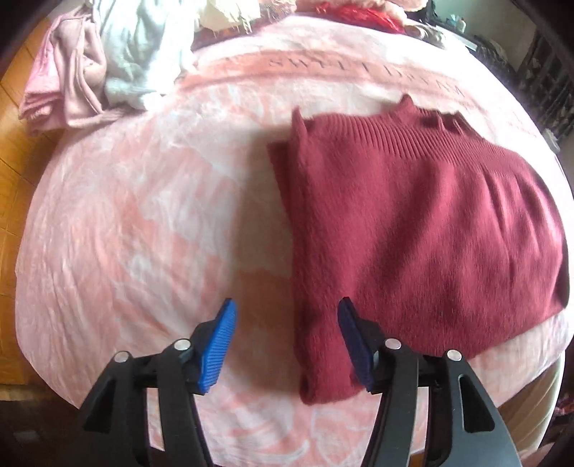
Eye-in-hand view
1. What distance is the spot at <361, 279> from the camera at? No need to be exact.
149 millimeters
2. What distance is the dark red knitted sweater located at <413, 223> from the camera at? No need to be exact.
160 millimeters
3. What distance is the spot at <347, 364> from the camera at? No need to be exact.
128 millimeters
4. What distance is the spot at <376, 189> from the camera at? No need to be exact.
166 millimeters
5. What distance is the spot at <112, 296> from the camera at? No need to be exact.
185 millimeters
